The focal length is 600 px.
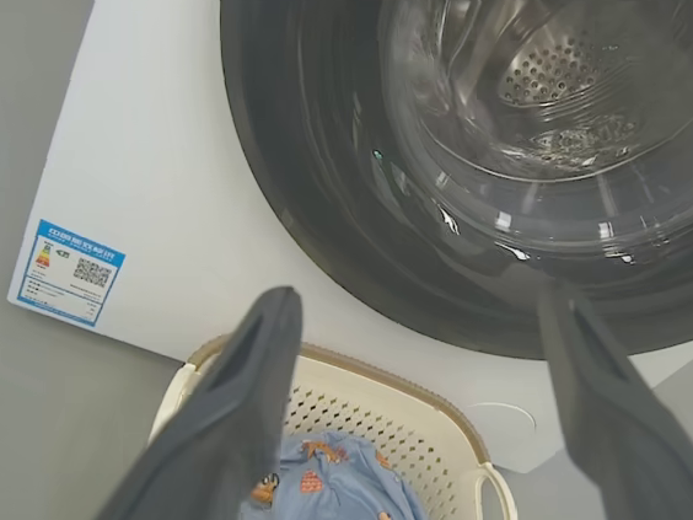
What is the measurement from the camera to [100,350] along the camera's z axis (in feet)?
1.946

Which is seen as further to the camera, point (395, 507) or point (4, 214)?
point (4, 214)

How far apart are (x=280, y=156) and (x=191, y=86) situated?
0.240ft

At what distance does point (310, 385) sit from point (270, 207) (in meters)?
0.200

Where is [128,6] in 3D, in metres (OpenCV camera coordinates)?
(-0.129, -0.150, 0.364)

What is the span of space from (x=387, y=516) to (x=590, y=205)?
29.4cm

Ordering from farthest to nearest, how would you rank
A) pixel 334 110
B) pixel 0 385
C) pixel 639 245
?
1. pixel 0 385
2. pixel 639 245
3. pixel 334 110

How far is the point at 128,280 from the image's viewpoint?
530 mm

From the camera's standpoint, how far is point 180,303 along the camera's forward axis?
0.545 meters

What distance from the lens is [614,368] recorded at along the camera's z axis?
8.1 cm

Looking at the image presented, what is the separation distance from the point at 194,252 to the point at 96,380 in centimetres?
16.6

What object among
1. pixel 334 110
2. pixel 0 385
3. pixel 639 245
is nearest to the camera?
pixel 334 110

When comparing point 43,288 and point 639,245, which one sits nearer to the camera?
point 639,245

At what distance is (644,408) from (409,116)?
1.168ft

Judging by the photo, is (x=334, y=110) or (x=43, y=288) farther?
(x=43, y=288)

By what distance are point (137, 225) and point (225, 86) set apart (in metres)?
0.161

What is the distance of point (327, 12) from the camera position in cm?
33.5

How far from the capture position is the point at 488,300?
0.468 m

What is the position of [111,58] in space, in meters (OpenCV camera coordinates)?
(-0.146, -0.126, 0.389)

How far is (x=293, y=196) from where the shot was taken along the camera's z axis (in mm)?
413

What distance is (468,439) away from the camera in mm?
561

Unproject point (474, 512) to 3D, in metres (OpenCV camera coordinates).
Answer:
(0.111, 0.215, 0.530)

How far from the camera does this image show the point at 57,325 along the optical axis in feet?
1.931
